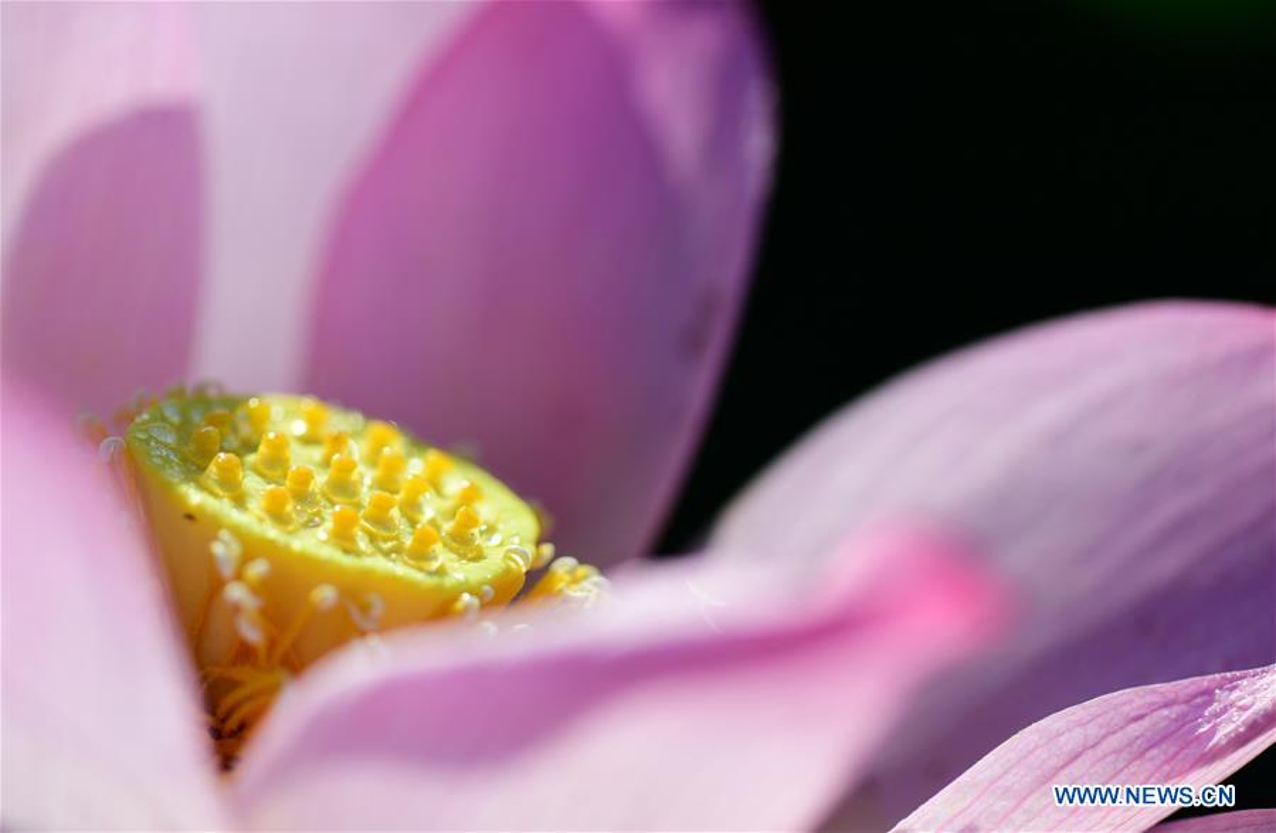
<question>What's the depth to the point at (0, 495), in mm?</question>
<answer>Roughly 141 mm.</answer>
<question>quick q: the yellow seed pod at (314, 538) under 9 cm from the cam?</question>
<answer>No.</answer>
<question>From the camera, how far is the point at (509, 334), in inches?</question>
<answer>Roughly 9.4 in.</answer>
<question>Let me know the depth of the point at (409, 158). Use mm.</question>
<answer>Roughly 231 mm.</answer>
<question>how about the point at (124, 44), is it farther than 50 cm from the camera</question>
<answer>No.</answer>
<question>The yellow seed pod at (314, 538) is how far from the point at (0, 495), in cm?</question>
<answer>Roughly 4.7 cm.</answer>
